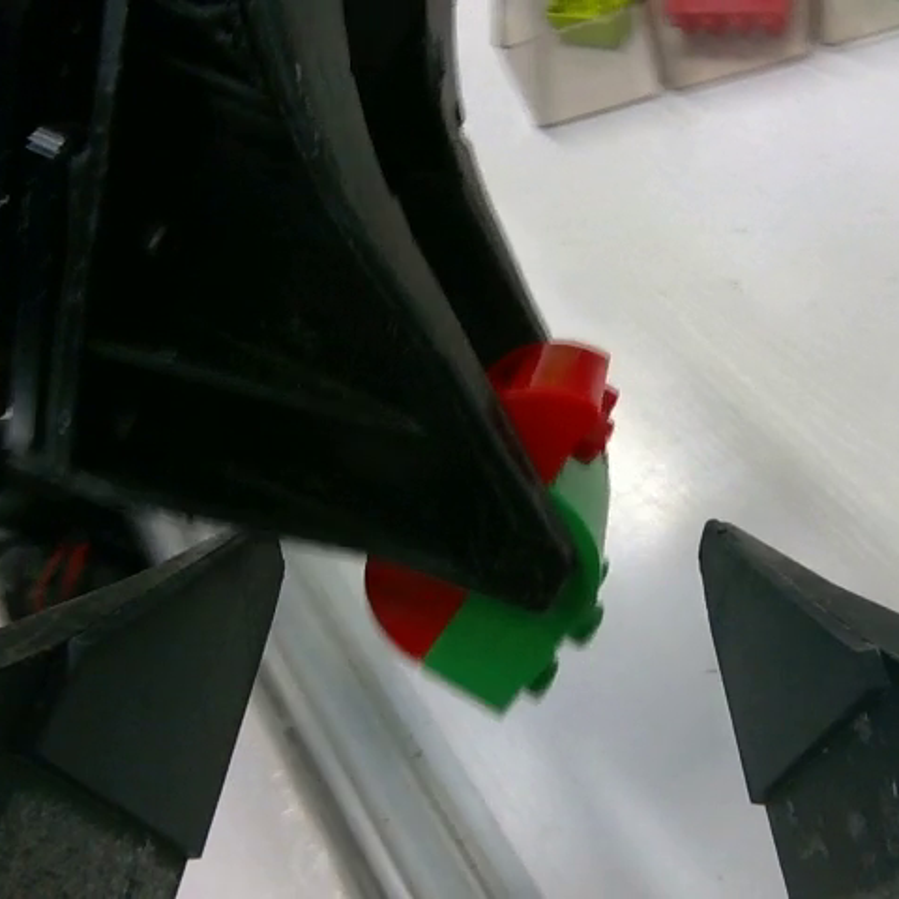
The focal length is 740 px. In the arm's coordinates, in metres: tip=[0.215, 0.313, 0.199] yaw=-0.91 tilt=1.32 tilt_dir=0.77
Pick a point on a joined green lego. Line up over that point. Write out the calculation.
Joined green lego: pixel (497, 647)
Spot straight below the gripper: (487, 538)
Gap right in the picture ~ 0.005 m
Gap up in the picture ~ -0.023 m
Picture right, in the arm's axes = (cos(yaw), sin(yaw)) = (cos(-0.91), sin(-0.91)) = (0.614, -0.790)
Picture up, in the arm's axes = (-sin(yaw), cos(yaw)) = (0.790, 0.614)
Move = gap right * picture right + gap up * picture up = 0.005 * (0.614, -0.790) + (-0.023) * (0.790, 0.614) = (-0.015, -0.018) m
New position = tip + move = (0.215, 0.313) + (-0.015, -0.018) = (0.200, 0.295) m
Distance to move = sqrt((-0.015)**2 + (-0.018)**2) = 0.023 m
Lined up to begin with (within 0.02 m)? 0.023 >= 0.02, so no
